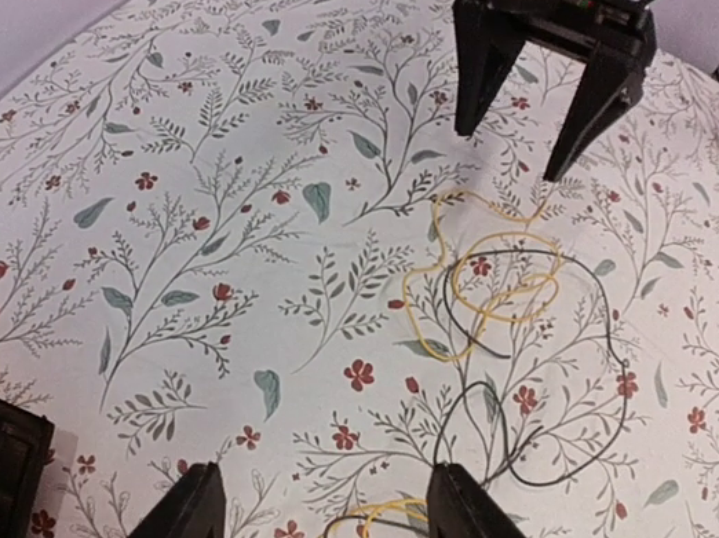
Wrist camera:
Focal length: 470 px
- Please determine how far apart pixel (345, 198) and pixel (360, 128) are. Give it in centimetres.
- 7.0 centimetres
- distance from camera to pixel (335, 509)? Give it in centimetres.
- 21.4 centimetres
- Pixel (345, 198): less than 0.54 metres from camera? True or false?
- true
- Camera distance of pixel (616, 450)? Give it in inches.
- 9.3 inches
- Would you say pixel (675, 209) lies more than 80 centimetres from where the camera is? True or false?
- false
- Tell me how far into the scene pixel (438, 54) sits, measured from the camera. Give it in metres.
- 0.407 metres
